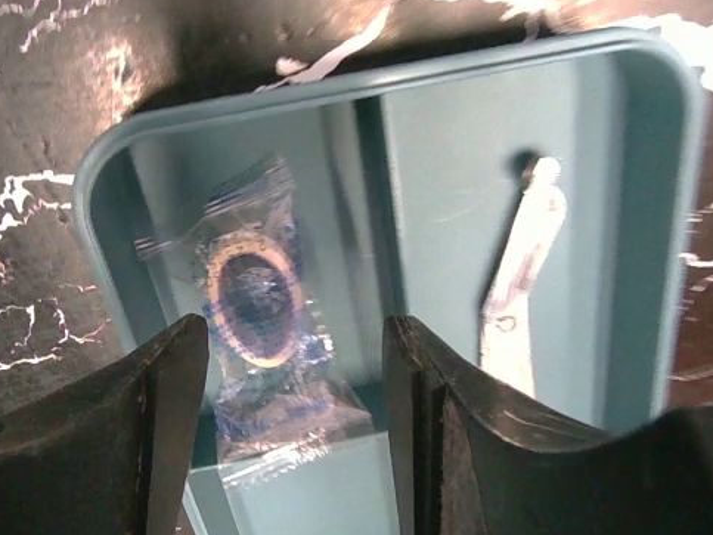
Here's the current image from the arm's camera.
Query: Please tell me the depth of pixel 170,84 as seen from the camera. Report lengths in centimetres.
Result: ~15.1 cm
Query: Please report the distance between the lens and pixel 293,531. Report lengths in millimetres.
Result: ~230 mm
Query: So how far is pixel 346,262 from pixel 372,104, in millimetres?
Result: ~49 mm
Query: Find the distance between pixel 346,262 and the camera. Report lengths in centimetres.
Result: ~18.1 cm
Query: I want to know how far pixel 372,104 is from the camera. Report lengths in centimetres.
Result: ~16.0 cm
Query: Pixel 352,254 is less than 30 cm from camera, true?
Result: yes
